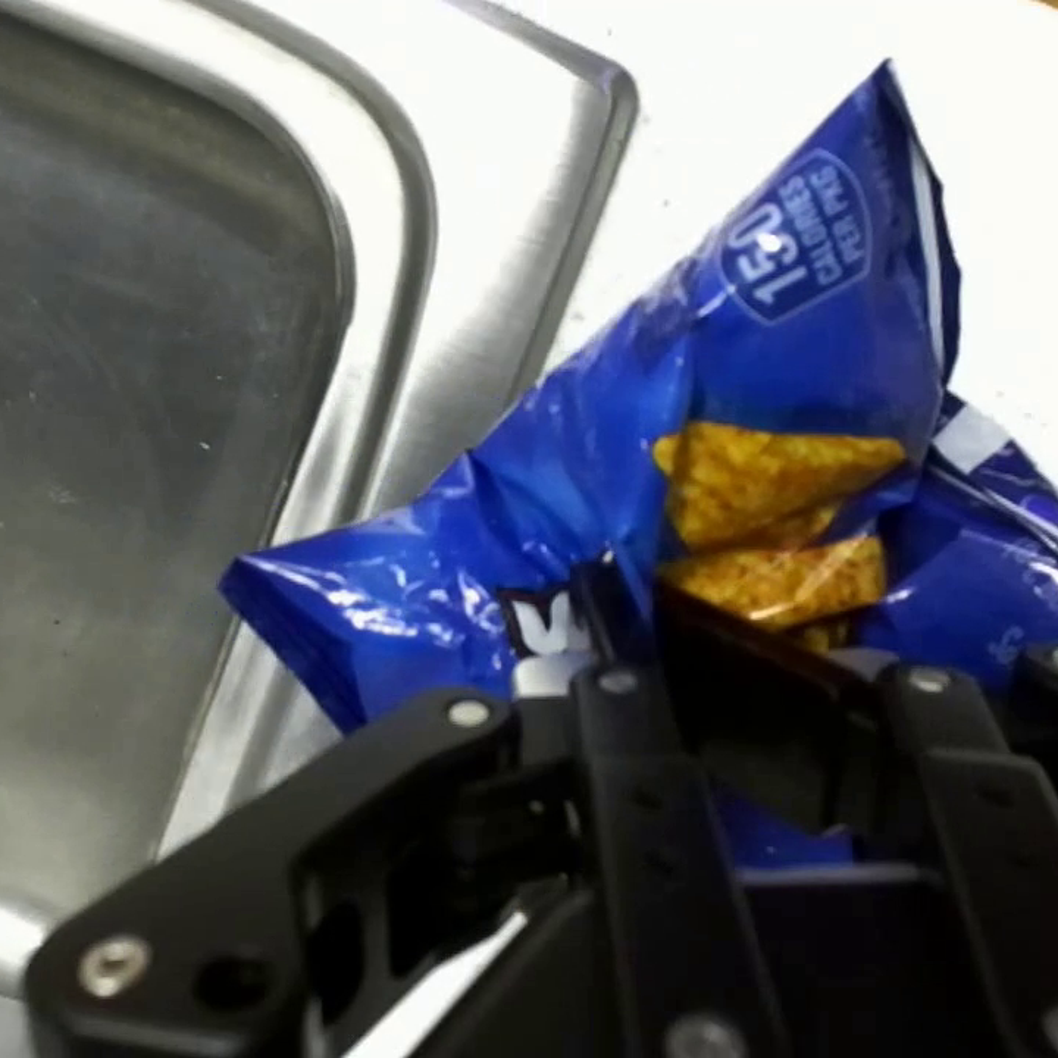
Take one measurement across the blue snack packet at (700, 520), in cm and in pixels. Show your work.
Real size ≈ 5.0 cm
Edge pixels: (574, 355), (782, 627)
Size in the image = sqrt((782 - 574)^2 + (627 - 355)^2) = 342 px
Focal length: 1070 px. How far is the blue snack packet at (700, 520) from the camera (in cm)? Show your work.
Depth = focal length * real size / size in the image = 1070 * 5.0 / 342 = 15.6 cm
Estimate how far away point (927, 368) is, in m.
0.146
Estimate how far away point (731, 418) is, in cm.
14.8
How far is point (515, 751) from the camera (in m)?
0.120
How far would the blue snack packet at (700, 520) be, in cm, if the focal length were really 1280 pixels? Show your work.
Depth = focal length * real size / size in the image = 1280 * 5.0 / 342 = 18.7 cm
